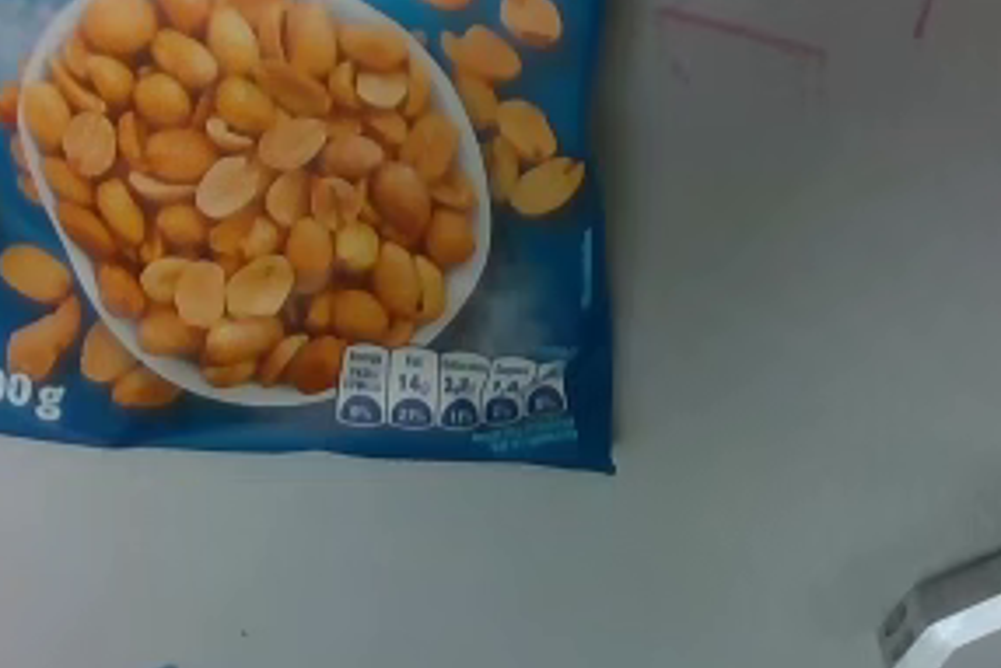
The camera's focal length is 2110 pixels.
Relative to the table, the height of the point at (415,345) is 2.7 centimetres.
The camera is 41.3 centimetres above the table.
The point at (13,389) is 2.2 centimetres above the table.
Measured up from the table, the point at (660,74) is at 0.0 centimetres.
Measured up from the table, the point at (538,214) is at 3.3 centimetres.
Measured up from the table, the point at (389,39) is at 3.8 centimetres.
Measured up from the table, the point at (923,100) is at 0.0 centimetres.
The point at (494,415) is 2.6 centimetres above the table.
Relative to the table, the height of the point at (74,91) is 2.6 centimetres.
